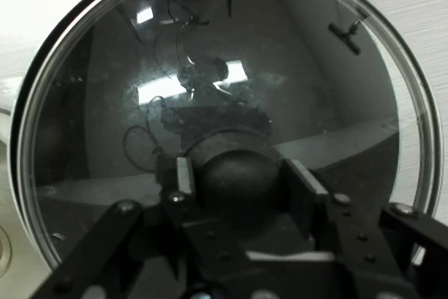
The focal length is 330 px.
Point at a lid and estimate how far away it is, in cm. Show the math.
Pixel: (201, 67)
Edge pixels: (12, 133), (422, 75)
Size in the image = sqrt((422 - 12)^2 + (133 - 75)^2) = 414 px
Real size: about 25.1 cm
Depth = focal length * real size / size in the image = 330 * 25.1 / 414 = 20.0 cm
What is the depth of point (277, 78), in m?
0.202
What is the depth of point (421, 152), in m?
0.207
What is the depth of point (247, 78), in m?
0.202
